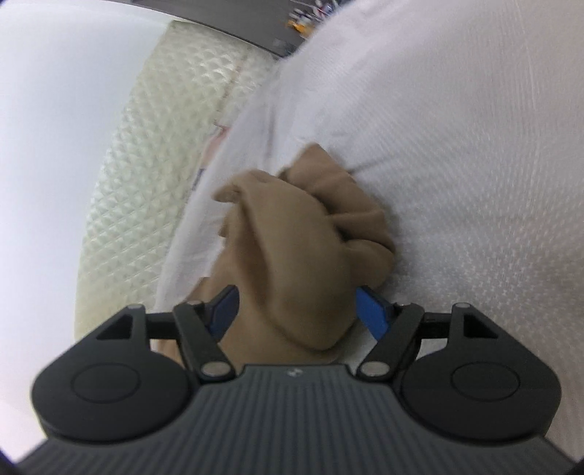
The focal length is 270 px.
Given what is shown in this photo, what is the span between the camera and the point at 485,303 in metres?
0.144

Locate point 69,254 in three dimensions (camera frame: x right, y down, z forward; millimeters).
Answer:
(-970, 87, 840)

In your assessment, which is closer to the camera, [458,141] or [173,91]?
[458,141]

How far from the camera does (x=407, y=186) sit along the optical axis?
0.234 metres

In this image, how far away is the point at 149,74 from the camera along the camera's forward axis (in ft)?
2.615

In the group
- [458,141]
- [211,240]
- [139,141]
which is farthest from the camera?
[139,141]

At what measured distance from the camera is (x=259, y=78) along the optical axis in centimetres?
96.4

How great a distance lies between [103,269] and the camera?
0.779 m

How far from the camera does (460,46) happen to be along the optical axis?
0.656 feet

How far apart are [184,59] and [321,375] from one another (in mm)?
1169

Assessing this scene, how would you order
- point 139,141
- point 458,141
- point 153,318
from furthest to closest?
point 139,141
point 458,141
point 153,318

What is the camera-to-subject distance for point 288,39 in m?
1.105

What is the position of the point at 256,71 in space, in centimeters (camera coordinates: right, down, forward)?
(-17.4, -67.1, 96.7)

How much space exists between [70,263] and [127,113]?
26.26 inches

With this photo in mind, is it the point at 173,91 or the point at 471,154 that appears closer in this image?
the point at 471,154

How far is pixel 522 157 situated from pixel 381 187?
0.144m

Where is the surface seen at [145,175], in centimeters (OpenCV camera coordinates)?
(-52.2, -19.9, 80.4)

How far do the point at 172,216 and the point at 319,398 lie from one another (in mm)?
916

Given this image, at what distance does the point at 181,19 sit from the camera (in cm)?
89.7

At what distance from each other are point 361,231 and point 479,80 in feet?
0.610

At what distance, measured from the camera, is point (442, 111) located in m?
0.214

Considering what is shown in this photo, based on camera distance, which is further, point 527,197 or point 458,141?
point 458,141

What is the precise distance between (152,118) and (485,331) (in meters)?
1.027
